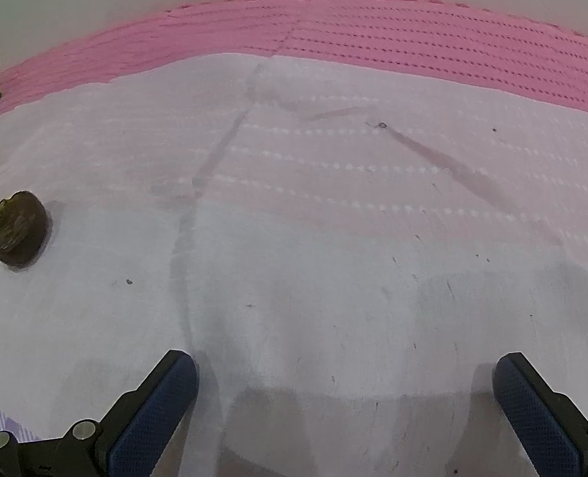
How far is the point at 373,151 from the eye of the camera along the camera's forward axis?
0.15 metres

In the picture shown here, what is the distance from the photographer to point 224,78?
0.21m

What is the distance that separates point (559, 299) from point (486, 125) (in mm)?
107

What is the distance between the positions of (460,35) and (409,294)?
0.777 ft

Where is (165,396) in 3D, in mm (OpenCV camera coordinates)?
(-38, 44, 89)

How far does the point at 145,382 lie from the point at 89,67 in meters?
0.33

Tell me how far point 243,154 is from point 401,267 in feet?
0.29

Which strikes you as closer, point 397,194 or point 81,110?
point 397,194

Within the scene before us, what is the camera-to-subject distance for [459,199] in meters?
0.14

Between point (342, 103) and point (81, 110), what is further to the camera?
point (81, 110)

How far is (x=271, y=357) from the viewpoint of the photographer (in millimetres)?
111

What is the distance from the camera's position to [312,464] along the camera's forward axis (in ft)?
0.30

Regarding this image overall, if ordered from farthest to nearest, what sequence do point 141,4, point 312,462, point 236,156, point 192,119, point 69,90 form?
point 141,4, point 69,90, point 192,119, point 236,156, point 312,462

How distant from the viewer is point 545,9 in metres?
0.23

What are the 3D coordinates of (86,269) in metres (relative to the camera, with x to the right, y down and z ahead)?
(-0.098, 0.013, 0.144)

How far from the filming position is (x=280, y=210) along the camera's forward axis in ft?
0.47

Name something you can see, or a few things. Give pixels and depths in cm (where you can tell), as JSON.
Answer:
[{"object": "tabletop", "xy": [372, 231], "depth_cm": 13.4}, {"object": "dark wrinkled fruit", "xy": [18, 231]}]

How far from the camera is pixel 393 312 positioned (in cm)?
11.6
